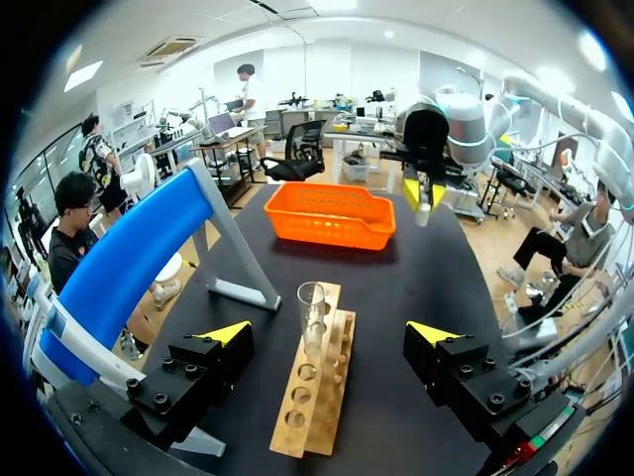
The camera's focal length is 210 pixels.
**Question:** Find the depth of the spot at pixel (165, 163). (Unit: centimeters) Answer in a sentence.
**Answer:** Relative to the camera, the spot at pixel (165, 163) sits at a depth of 294.9 centimeters.

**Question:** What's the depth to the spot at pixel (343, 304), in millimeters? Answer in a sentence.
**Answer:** Seen from the camera, the spot at pixel (343, 304) lies at a depth of 378 millimeters.

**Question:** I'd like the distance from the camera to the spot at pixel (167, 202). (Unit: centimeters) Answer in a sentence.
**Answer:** The depth of the spot at pixel (167, 202) is 17.1 centimeters.

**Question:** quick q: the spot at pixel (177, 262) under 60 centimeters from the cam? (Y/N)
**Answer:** N

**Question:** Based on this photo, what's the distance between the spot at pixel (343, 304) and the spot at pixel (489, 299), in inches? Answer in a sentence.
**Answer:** As the crow flies, the spot at pixel (343, 304) to the spot at pixel (489, 299) is 13.5 inches.

